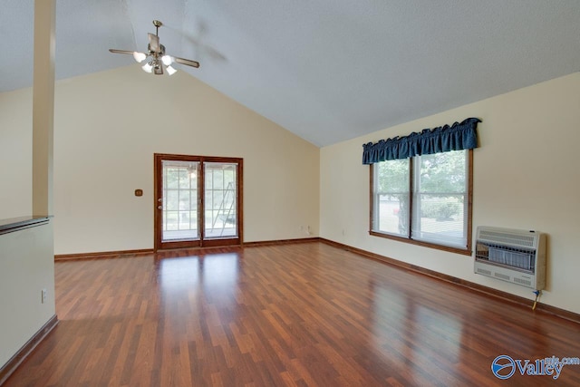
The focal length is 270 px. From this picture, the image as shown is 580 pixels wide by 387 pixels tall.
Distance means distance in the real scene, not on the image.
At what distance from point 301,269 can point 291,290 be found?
3.07ft

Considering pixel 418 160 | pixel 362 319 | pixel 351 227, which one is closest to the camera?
pixel 362 319

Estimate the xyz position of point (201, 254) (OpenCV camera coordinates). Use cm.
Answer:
(-175, 120, 527)

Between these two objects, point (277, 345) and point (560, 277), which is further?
point (560, 277)

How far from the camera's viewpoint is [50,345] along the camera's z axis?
83.6 inches

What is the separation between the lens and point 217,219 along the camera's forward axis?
5.94 meters

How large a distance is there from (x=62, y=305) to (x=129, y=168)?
2944 millimetres

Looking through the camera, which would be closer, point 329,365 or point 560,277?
point 329,365

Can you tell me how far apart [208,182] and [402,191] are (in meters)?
3.92

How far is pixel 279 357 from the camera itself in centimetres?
198

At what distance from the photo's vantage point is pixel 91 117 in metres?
4.94

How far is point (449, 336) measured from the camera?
7.47 ft

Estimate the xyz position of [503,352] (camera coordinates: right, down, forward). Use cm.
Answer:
(165, 123, 206)

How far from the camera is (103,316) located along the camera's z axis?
103 inches

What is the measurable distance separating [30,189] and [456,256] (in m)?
6.83

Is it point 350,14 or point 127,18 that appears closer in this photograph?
point 350,14

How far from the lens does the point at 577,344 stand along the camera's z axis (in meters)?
2.18

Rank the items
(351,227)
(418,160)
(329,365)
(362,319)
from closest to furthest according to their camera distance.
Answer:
(329,365) → (362,319) → (418,160) → (351,227)

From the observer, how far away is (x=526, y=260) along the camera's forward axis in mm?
2820

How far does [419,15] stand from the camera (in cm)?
250

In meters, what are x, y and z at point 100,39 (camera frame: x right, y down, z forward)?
(-2.90, -2.35, 4.07)

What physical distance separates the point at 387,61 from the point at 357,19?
67 cm

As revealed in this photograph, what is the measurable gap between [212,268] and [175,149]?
2678mm
